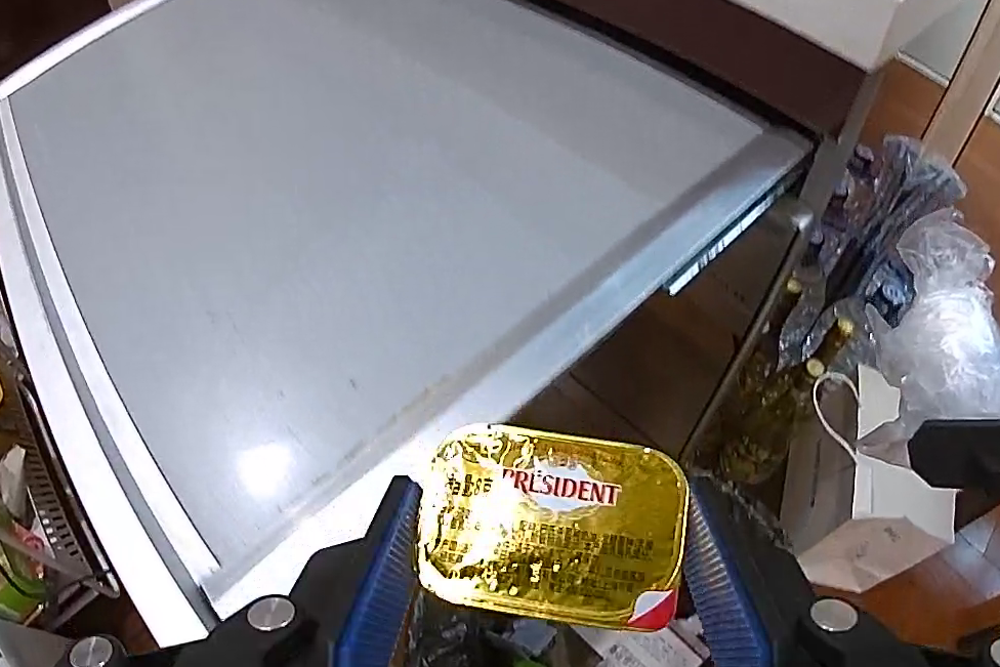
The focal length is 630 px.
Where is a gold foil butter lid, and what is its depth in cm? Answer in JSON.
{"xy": [552, 534], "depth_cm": 10.9}
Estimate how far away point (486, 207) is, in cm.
28.9
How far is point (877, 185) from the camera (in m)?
1.03
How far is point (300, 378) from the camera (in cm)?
23.3
